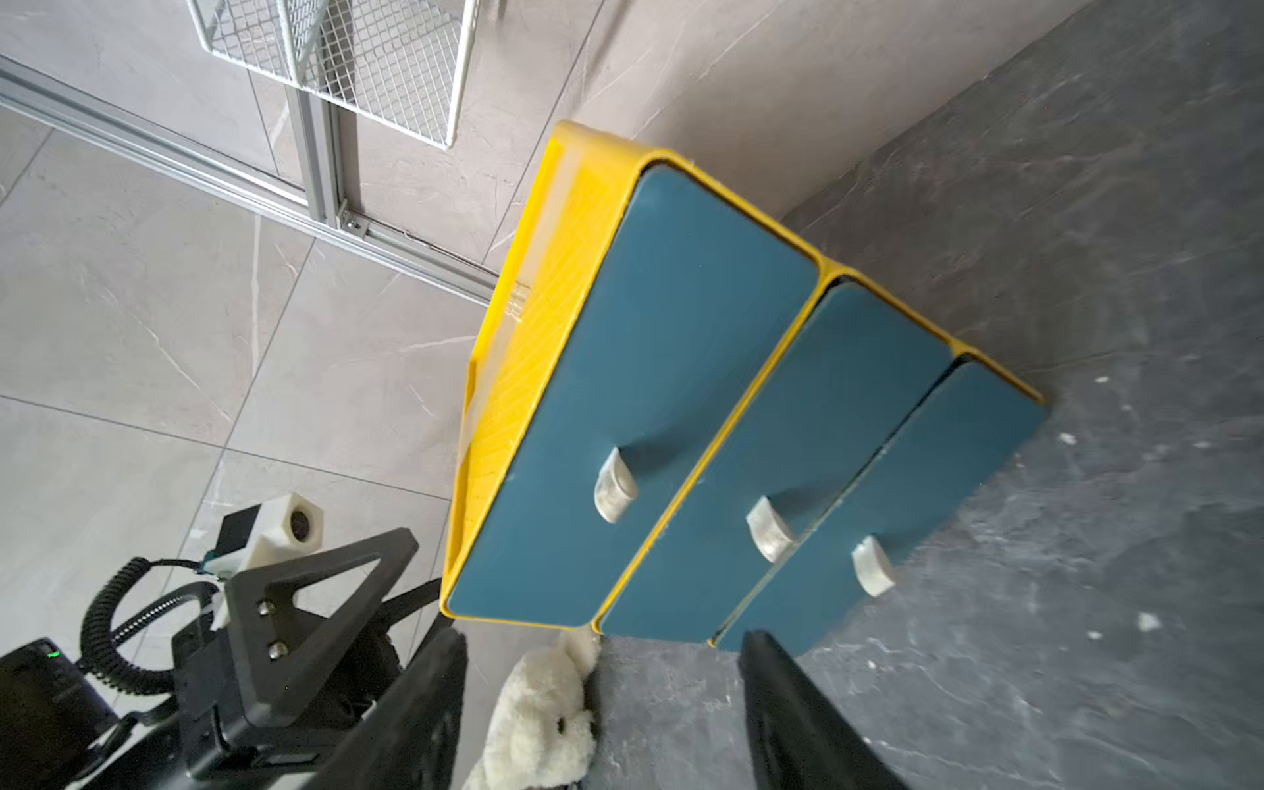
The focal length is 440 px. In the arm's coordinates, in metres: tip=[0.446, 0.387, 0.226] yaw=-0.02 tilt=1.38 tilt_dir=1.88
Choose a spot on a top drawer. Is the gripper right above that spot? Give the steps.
Top drawer: at (700, 291)
Spot straight below the gripper: (1072, 730)
Error right in the picture: about 0.035 m, ignoring height (the point only appears left of the landing spot because of the viewpoint)
Error up in the picture: about 0.085 m
Picture right, in the arm's axes = (cos(yaw), sin(yaw)) = (cos(-0.02), sin(-0.02)) = (1.000, -0.020)
Picture up, in the arm's axes = (-sin(yaw), cos(yaw)) = (0.020, 1.000)
Move = error right * picture right + error up * picture up = 0.035 * (1.000, -0.020) + 0.085 * (0.020, 1.000) = (0.037, 0.084) m
New position = tip + move = (0.446, 0.387) + (0.037, 0.084) = (0.483, 0.471) m
Distance to move = sqrt(0.037^2 + 0.084^2) = 0.092 m
Lined up (within 0.02 m)? 0.092 >= 0.02, so no
